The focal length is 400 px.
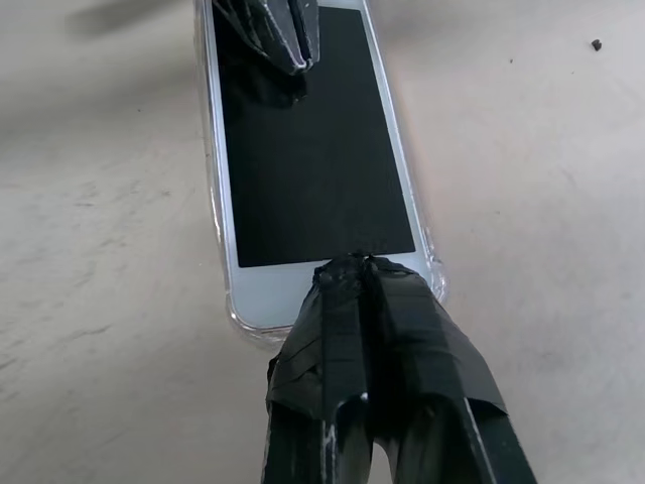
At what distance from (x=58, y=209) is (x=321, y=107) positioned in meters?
0.082

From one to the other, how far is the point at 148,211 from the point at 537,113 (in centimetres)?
13.2

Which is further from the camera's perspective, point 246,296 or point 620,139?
point 620,139

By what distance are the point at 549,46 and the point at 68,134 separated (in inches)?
6.70

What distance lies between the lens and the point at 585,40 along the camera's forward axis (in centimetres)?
15.0

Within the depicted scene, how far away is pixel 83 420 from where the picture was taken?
0.095 metres

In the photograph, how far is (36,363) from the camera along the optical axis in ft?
0.324

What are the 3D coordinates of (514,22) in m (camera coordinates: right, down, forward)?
(0.074, -0.083, 0.148)

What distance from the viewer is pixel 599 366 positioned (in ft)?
0.360

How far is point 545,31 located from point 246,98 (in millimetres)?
118

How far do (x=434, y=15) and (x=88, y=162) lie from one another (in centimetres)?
12.8

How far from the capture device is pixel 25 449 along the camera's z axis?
0.092 meters

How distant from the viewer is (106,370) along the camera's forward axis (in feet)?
0.326

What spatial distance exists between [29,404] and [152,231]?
5.1cm

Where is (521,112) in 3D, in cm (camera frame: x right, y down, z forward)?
(7.1, -4.5, 13.7)

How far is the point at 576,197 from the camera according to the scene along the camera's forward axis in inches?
5.04

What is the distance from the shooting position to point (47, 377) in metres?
0.098

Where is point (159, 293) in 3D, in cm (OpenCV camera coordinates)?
(-4.2, 1.4, 10.6)

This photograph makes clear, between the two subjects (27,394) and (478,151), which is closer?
(27,394)

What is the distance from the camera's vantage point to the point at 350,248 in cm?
10.8
